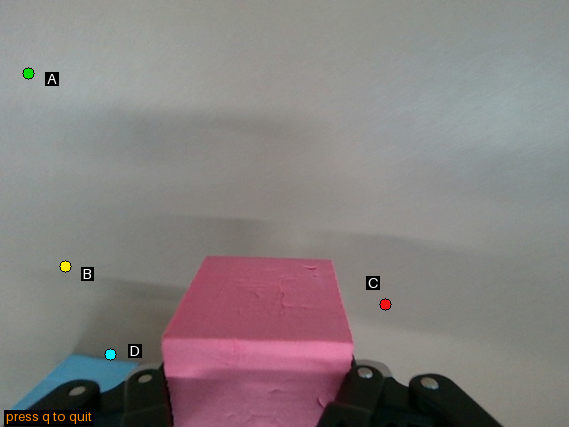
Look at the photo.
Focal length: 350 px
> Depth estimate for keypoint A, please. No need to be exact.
9in
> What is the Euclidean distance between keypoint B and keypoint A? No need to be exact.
6in
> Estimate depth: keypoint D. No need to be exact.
11in
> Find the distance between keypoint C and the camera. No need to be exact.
10in
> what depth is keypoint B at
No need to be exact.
11in
